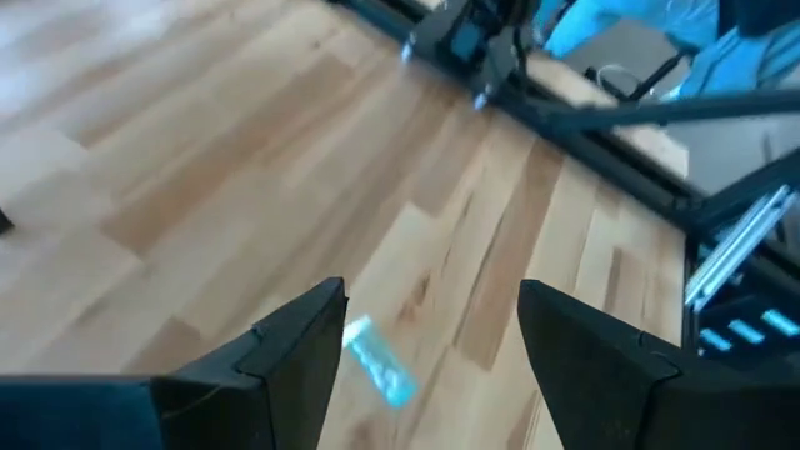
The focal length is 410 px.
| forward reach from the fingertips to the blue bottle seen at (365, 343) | 153 millimetres |
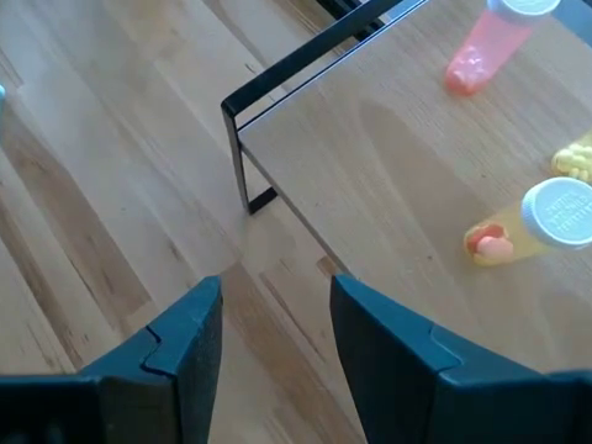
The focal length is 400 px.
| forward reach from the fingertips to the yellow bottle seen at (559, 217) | 43 millimetres |
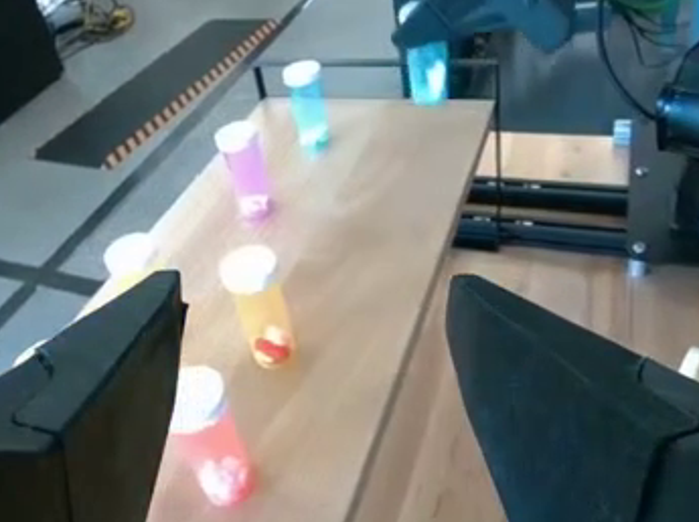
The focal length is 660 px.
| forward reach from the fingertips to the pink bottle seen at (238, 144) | 298 millimetres |
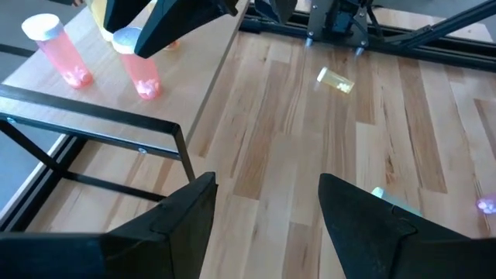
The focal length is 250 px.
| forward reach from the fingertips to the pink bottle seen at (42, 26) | 119 millimetres |
